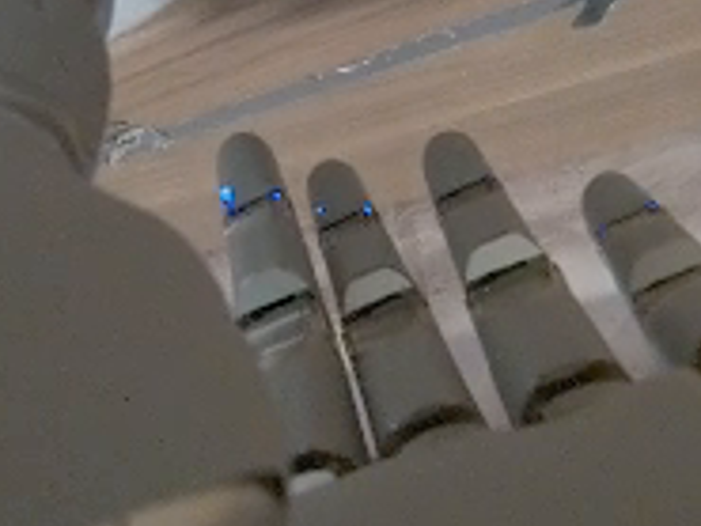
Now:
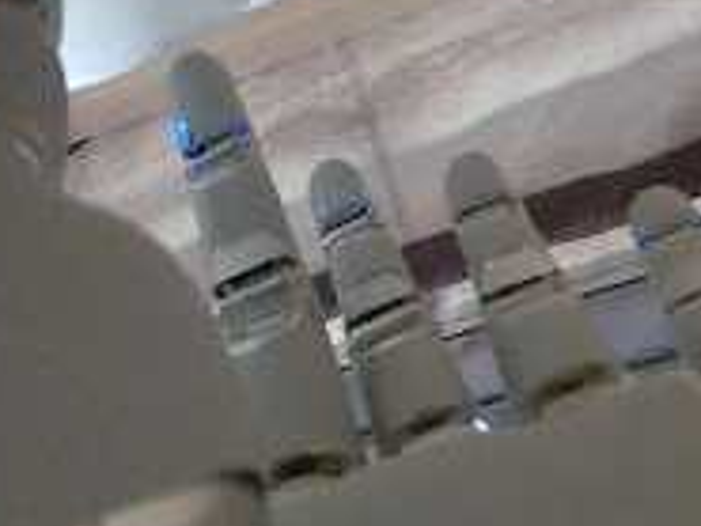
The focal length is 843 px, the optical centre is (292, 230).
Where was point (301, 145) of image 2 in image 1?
hidden
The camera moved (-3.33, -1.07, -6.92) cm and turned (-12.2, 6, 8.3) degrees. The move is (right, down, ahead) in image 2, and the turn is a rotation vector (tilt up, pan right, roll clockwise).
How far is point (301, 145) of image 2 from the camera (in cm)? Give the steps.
Match in image 1: hidden, so can't triangulate
Depth ~ 63.1 cm
